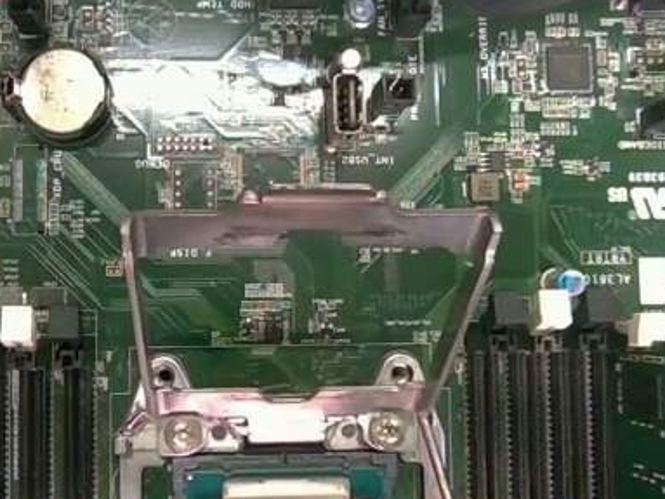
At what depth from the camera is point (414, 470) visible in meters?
0.163

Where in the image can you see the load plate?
(306,228)

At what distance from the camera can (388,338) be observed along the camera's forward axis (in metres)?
0.168

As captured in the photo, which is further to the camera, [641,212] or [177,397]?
[641,212]

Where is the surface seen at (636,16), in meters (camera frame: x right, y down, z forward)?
(0.076, -0.059, 0.187)

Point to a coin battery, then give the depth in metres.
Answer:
(58, 91), 0.155 metres

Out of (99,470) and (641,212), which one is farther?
(641,212)

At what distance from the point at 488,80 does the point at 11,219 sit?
0.401 ft

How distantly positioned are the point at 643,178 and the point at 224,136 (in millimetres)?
105

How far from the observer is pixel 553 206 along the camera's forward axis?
178mm

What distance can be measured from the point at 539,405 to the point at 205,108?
10.7cm

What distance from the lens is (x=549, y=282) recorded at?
176mm

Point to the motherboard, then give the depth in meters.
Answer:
(212, 188), 0.164 meters

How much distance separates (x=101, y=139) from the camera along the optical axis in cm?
16.1

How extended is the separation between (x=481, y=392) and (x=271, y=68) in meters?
0.093

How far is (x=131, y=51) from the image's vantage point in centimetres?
16.5

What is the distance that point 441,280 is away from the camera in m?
0.172

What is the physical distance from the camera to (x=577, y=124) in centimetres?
18.2

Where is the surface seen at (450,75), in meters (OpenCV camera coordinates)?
(0.029, -0.043, 0.178)
